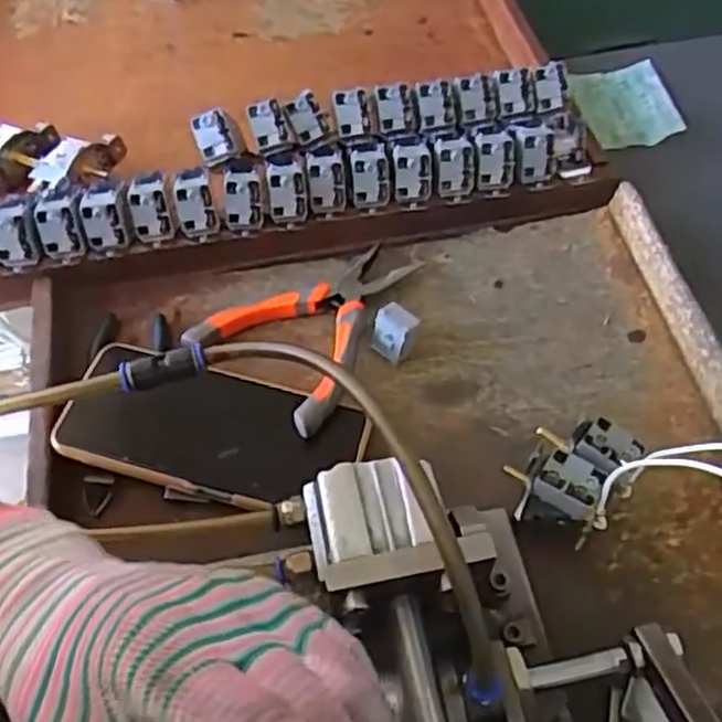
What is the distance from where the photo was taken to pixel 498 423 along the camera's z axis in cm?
45.4

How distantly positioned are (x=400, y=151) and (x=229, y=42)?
248 millimetres

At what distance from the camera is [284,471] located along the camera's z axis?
416 millimetres

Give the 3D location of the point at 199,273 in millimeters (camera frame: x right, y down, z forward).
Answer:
(-106, -58, 509)

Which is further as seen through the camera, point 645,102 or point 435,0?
point 435,0

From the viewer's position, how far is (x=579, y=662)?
347 mm

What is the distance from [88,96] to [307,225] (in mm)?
241

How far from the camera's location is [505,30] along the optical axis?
0.67 metres

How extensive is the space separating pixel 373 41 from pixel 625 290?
0.32 m

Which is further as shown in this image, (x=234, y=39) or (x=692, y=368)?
(x=234, y=39)

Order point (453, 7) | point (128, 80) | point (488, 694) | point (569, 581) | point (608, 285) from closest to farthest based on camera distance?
point (488, 694) → point (569, 581) → point (608, 285) → point (128, 80) → point (453, 7)

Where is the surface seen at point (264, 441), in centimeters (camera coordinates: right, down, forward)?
(-5.4, 4.5, 43.1)

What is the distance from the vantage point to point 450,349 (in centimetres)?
48.3

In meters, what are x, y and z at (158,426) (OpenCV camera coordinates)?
(-0.113, 0.037, 0.432)

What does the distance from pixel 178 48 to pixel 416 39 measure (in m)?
0.20

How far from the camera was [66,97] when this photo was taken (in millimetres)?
612

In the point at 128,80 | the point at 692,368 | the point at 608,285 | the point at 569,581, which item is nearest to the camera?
the point at 569,581

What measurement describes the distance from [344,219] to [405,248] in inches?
1.94

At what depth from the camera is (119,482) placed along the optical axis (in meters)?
0.42

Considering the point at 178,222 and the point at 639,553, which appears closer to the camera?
the point at 639,553

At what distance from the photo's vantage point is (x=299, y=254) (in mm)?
520

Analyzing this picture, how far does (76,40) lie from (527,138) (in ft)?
1.36

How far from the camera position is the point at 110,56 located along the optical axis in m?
0.64
